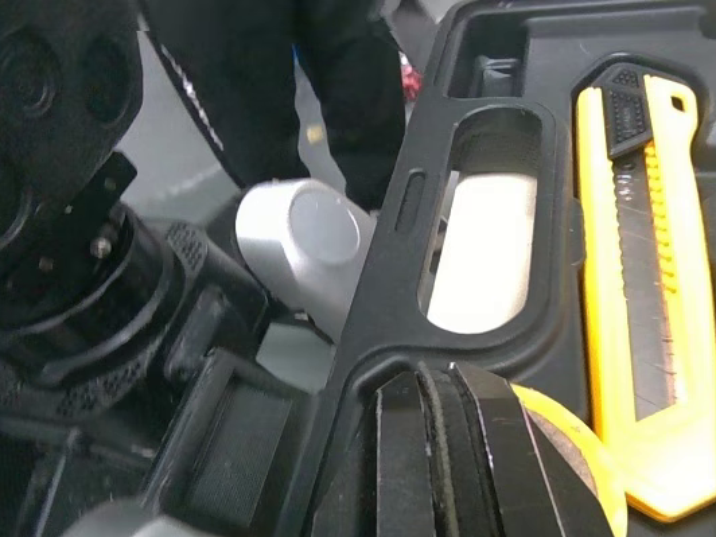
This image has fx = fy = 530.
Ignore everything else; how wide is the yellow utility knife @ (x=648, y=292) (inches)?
Just about 1.1 in.
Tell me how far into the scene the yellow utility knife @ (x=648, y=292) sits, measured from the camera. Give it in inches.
4.9 in or so.
